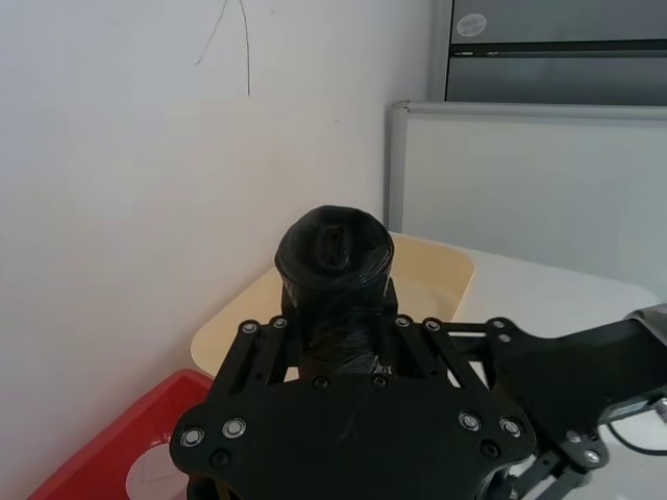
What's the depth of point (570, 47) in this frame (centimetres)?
100.0 centimetres

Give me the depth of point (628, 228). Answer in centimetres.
75.0 centimetres

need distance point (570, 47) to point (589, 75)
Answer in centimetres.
8.3 centimetres

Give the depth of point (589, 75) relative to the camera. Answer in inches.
39.6 inches

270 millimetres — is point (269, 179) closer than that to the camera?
no

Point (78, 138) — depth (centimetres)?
30.3 centimetres

